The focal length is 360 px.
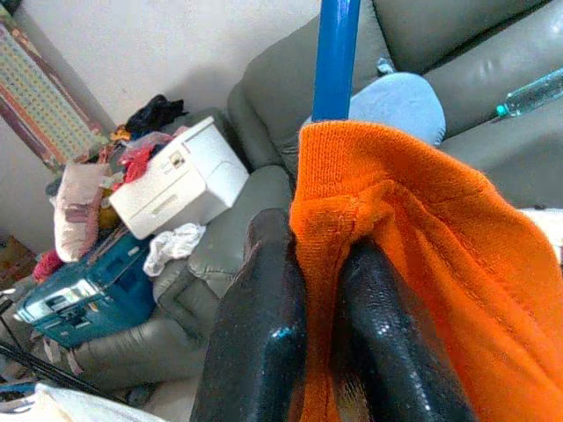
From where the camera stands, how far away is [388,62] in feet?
3.84

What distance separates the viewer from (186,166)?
112.4 cm

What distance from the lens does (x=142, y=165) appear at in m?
1.14

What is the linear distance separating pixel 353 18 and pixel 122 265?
126.4cm

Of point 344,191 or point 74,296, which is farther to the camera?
point 74,296

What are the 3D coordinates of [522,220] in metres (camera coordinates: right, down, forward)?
(0.058, 0.003, 0.085)

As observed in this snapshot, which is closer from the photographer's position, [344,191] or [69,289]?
[344,191]

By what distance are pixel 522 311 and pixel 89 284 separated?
127.4 cm

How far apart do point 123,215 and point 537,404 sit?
4.209 ft

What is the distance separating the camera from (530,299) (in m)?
0.09

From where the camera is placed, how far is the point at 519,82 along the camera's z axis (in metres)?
1.01

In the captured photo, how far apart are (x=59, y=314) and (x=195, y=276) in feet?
1.96

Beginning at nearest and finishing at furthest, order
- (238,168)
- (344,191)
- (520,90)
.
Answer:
(344,191), (520,90), (238,168)

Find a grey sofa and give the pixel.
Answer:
(265,202)

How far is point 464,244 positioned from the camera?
8.8cm

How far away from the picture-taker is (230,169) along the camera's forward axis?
1322 mm

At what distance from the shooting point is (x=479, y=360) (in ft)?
0.29

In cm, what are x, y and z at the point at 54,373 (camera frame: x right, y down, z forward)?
(-76.6, 55.3, 118.8)
